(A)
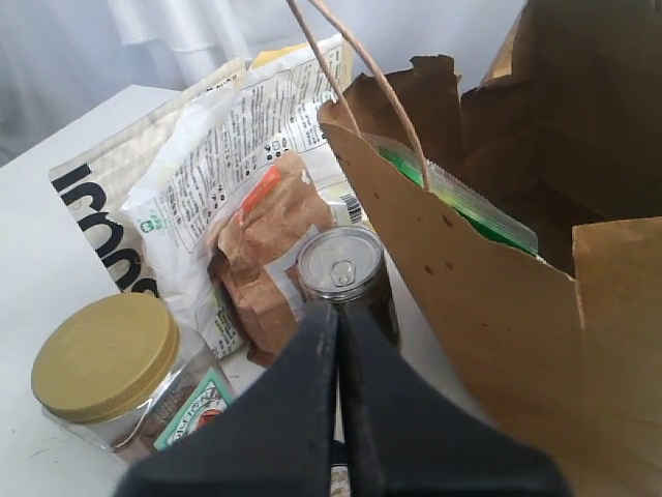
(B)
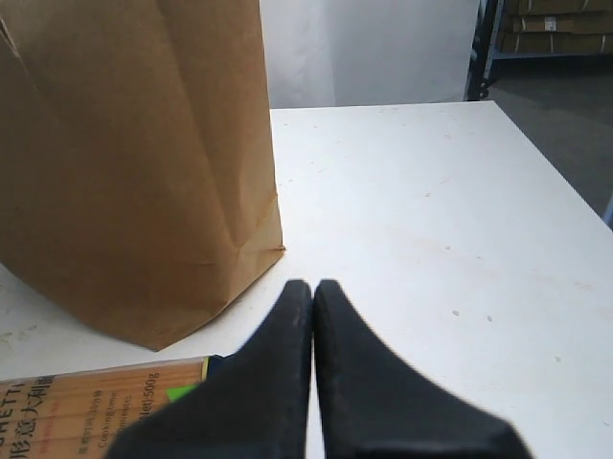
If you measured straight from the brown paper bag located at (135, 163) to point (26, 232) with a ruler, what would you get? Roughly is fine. around 0.09 m
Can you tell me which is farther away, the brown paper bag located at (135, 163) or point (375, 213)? point (375, 213)
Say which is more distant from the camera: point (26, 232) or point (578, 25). point (578, 25)
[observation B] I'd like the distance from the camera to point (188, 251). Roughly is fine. around 0.30 m
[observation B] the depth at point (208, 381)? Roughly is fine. around 0.07 m
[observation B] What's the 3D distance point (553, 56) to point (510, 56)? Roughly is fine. around 0.43 m
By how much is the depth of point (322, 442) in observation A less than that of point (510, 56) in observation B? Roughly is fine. 2.80 m
